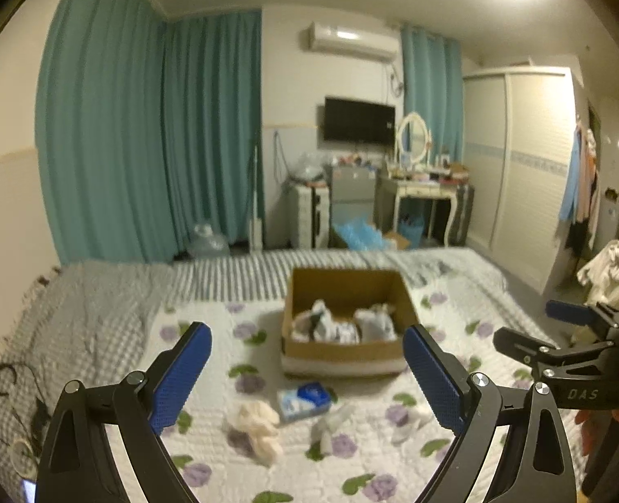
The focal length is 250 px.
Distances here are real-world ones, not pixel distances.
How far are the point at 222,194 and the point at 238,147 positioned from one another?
1.522 feet

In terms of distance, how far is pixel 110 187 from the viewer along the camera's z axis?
107.7 cm

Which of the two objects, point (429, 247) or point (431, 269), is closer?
point (431, 269)

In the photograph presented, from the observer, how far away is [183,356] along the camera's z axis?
3.20 inches

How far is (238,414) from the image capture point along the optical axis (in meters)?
0.32

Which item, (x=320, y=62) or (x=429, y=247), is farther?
(x=429, y=247)

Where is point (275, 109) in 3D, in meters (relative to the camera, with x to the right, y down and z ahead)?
(-0.297, -1.278, 2.002)

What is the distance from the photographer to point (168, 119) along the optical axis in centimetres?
176.4

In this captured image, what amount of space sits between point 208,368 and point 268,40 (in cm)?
253.7

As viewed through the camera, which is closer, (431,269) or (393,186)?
(431,269)

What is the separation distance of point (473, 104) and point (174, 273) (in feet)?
10.43

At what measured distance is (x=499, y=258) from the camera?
207.4 centimetres

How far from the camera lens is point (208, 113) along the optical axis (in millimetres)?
1898

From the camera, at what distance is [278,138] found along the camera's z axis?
2105 millimetres

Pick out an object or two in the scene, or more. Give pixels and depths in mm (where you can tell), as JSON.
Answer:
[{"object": "cardboard box", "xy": [343, 345], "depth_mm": 336}, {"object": "white sock", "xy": [328, 427], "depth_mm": 300}, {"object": "blue tissue pack", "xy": [304, 398], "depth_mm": 330}, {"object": "grey checked sheet", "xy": [82, 316]}, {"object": "wardrobe", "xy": [519, 165]}, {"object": "dressing table", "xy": [425, 190], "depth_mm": 2106}]

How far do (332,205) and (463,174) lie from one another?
57.10 inches

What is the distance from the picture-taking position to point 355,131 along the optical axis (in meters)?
2.14

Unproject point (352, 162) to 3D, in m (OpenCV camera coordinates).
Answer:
(0.371, -0.773, 2.073)
